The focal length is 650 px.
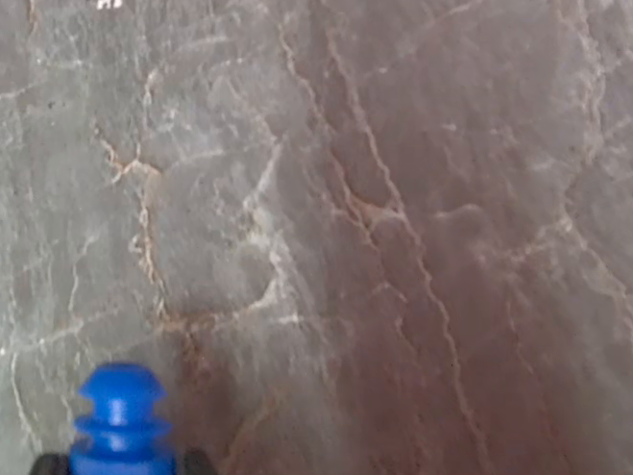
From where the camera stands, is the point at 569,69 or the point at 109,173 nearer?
the point at 109,173

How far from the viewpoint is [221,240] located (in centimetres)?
13.9

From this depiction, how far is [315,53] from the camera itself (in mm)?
146

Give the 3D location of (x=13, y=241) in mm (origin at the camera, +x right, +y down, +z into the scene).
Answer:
(-59, 2, 118)

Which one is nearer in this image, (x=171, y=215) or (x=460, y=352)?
(x=171, y=215)

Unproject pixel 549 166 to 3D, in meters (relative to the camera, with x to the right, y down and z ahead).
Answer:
(0.052, -0.017, 0.177)

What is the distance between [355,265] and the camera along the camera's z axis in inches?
6.09

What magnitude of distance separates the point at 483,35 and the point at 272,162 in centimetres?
6.0

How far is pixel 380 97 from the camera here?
0.154 meters

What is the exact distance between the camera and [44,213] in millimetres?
121

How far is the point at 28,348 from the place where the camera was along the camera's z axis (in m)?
0.122

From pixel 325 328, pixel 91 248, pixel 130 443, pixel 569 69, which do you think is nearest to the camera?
pixel 130 443

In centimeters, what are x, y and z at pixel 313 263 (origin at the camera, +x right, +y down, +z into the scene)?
(-0.2, 0.5, 15.0)

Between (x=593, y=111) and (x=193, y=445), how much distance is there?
4.75 inches

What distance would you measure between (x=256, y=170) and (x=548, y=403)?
0.088 m

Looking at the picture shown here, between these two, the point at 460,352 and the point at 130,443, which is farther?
the point at 460,352

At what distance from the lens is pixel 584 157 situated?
18.1 centimetres

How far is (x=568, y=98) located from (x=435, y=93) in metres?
0.036

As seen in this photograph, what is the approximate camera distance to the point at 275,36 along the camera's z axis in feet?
0.463

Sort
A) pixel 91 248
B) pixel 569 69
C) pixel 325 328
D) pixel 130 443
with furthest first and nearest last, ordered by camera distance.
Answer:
1. pixel 569 69
2. pixel 325 328
3. pixel 91 248
4. pixel 130 443

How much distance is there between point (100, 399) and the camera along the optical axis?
0.301 feet

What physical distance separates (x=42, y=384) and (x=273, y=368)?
0.161 ft

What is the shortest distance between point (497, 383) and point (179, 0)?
109 millimetres
